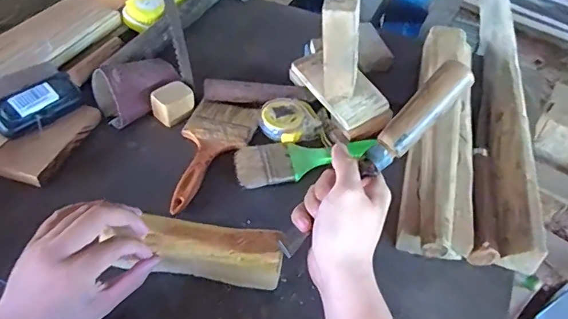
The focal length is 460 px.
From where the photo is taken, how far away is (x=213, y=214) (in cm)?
51.8

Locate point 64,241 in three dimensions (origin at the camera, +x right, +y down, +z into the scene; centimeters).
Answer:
(-17.7, 6.7, 36.6)

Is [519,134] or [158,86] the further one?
[158,86]

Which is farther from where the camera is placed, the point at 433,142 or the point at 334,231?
the point at 433,142

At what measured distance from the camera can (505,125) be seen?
592 millimetres

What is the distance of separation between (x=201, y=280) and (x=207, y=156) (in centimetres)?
16.7

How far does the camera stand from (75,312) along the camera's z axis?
0.365 meters

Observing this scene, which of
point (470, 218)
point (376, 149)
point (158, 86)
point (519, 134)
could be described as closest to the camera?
point (376, 149)

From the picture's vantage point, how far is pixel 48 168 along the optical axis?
1.791 ft

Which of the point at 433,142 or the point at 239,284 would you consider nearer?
the point at 239,284

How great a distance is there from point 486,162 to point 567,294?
0.997 m

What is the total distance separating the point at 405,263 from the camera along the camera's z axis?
1.571 ft

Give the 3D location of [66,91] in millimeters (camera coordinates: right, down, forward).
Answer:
(-278, -86, 584)

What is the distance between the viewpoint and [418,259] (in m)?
0.485

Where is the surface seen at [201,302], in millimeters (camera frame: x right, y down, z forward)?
(-79, 138, 433)

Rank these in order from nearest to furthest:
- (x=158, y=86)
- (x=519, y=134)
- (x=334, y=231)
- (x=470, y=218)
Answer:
(x=334, y=231), (x=470, y=218), (x=519, y=134), (x=158, y=86)

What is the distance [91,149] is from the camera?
0.588 m

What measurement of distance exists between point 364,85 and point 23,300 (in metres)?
0.452

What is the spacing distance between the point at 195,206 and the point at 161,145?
11.8 centimetres

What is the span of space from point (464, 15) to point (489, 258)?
614mm

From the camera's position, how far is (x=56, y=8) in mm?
801

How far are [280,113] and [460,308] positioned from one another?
312 millimetres

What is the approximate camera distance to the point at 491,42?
0.752 m
